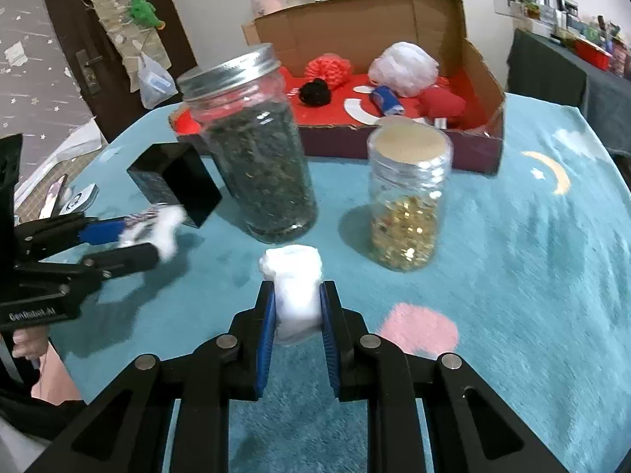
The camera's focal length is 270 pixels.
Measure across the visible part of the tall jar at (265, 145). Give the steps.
True span ≈ 5.3 cm
Endpoints: (216, 165), (299, 132)
Span in pixels = √((299 - 216)² + (165 - 132)²) = 89 px
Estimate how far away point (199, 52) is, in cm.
144.5
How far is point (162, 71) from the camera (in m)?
1.155
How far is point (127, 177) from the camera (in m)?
0.365
